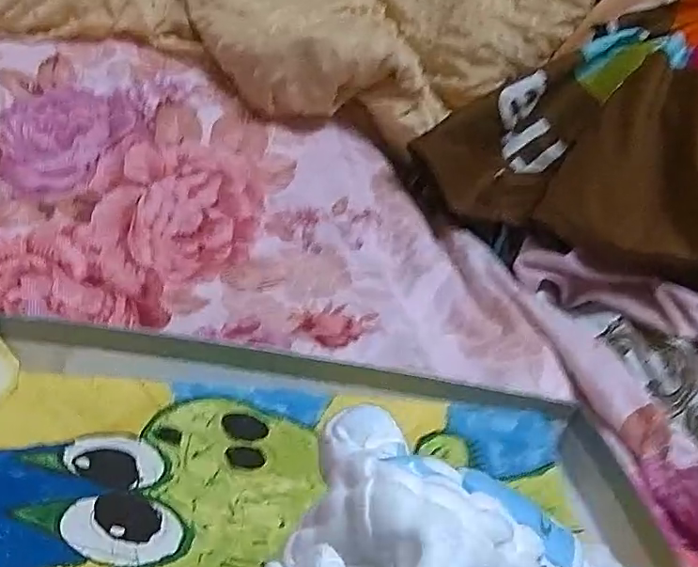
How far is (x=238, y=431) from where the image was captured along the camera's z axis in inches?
14.07

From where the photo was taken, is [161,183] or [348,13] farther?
[348,13]

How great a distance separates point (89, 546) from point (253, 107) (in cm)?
44.3

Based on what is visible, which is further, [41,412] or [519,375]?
[519,375]

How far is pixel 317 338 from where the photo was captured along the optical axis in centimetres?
45.3

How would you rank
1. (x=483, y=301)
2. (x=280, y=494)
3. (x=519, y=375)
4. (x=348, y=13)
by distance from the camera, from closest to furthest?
(x=280, y=494), (x=519, y=375), (x=483, y=301), (x=348, y=13)

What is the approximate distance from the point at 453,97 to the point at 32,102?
378mm

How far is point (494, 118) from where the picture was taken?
2.003 feet

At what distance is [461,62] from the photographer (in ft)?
2.16

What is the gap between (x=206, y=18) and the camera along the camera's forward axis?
0.61 m

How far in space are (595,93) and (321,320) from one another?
34.8cm

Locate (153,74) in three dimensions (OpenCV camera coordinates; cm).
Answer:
(-17.7, -19.4, 60.3)

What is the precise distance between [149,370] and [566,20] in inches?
21.26

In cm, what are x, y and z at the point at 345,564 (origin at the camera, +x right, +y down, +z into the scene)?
(-0.1, 5.7, 13.5)

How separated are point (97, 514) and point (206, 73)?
0.45 meters

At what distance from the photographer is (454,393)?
40.0cm

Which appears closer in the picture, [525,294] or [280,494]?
[280,494]

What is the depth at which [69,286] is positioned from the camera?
452 mm

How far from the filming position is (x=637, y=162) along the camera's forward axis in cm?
52.5

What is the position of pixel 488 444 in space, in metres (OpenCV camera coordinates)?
(0.079, 0.090, 0.386)

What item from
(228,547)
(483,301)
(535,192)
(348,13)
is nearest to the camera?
(228,547)

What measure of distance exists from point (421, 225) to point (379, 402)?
0.23 metres

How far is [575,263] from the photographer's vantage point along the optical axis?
1.759 feet
